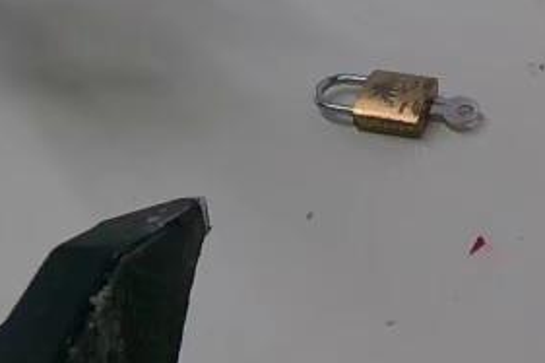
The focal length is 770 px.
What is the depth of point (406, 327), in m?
0.20
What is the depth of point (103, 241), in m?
0.08
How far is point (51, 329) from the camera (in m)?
0.07
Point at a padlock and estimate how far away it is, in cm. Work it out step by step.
Pixel: (396, 101)
Edges: (315, 94), (480, 114)
Span in pixels = sqrt((480 - 315)^2 + (114 - 94)^2) = 166 px
Real span ≈ 5.8 cm
Distance from the camera = focal length * real span / span in pixels = 770 * 5.8 / 166 = 26.9 cm
